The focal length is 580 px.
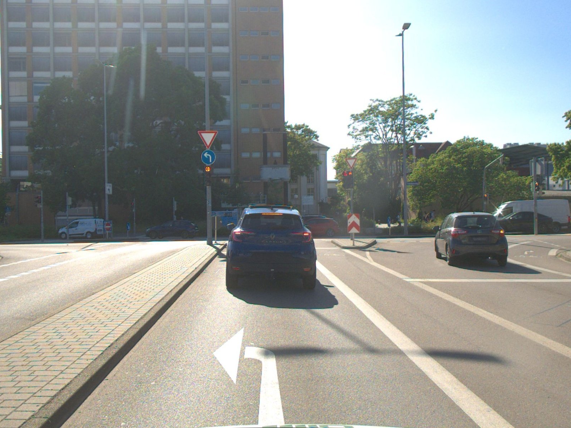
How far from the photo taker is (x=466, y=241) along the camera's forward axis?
1638 centimetres

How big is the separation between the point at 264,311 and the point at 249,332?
4.79 feet

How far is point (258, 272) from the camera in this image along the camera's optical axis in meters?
10.7

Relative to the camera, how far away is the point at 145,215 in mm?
61660

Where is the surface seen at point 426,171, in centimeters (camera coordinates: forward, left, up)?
(5657, -1380, 400)

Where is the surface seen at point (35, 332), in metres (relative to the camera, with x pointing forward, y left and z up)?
(6.70, 2.92, -1.32)

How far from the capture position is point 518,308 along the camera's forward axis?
9.43 meters

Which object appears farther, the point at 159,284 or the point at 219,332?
the point at 159,284

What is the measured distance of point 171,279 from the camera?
11.8 m

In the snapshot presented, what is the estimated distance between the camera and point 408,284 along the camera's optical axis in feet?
40.8

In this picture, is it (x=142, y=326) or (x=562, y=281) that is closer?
(x=142, y=326)

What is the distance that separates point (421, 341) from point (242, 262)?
4.59 metres

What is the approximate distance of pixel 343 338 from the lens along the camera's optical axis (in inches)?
280

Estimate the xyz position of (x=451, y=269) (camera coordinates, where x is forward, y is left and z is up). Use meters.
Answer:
(15.63, -4.50, -1.43)

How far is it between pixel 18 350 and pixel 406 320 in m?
4.95

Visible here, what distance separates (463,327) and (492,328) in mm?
370

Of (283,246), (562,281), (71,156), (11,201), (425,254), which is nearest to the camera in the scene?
(283,246)

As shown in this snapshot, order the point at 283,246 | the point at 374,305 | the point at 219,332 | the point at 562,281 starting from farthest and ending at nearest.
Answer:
the point at 562,281 → the point at 283,246 → the point at 374,305 → the point at 219,332

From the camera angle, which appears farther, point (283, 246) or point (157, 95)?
point (157, 95)

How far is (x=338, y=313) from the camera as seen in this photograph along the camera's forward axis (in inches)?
343

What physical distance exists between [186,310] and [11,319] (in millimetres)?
2468

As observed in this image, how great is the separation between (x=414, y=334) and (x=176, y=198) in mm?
57450

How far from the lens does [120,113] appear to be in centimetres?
5948
